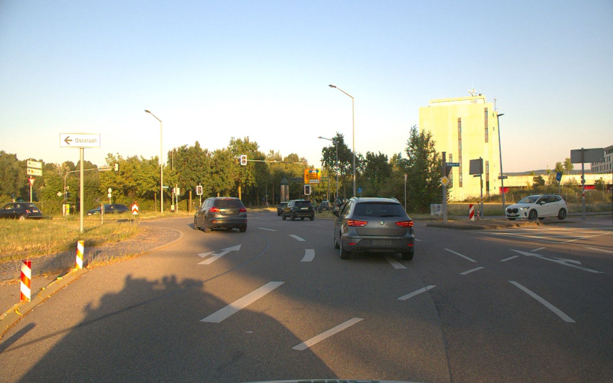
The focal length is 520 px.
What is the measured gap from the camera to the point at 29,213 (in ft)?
124

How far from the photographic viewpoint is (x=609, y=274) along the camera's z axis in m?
9.83

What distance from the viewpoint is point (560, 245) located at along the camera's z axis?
15.7 meters

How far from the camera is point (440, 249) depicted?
47.3 ft

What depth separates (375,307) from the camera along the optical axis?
6.88 metres

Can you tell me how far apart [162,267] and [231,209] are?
10.7 meters

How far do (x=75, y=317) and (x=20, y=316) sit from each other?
0.73 m

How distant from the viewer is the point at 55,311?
6629 millimetres

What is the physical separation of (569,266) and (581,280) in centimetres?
204

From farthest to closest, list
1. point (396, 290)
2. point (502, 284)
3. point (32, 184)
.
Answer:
point (32, 184) → point (502, 284) → point (396, 290)

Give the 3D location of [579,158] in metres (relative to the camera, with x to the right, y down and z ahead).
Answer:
(16.61, -1.74, 31.96)

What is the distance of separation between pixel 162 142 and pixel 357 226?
4671cm

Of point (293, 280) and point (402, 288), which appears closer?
point (402, 288)

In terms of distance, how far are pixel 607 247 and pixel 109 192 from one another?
206ft

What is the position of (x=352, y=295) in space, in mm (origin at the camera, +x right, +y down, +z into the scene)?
(621, 1521, 7719)

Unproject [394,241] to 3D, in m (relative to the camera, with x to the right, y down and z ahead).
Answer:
(1.77, 1.08, 11.00)

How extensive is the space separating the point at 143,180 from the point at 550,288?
236 ft

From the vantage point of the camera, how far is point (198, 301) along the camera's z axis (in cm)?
726

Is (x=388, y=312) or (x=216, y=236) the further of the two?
(x=216, y=236)

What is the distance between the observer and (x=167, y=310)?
6.68 metres

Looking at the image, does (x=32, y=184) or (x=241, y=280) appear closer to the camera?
(x=241, y=280)

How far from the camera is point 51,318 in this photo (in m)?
6.21

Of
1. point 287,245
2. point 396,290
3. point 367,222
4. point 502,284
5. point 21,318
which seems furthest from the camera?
point 287,245
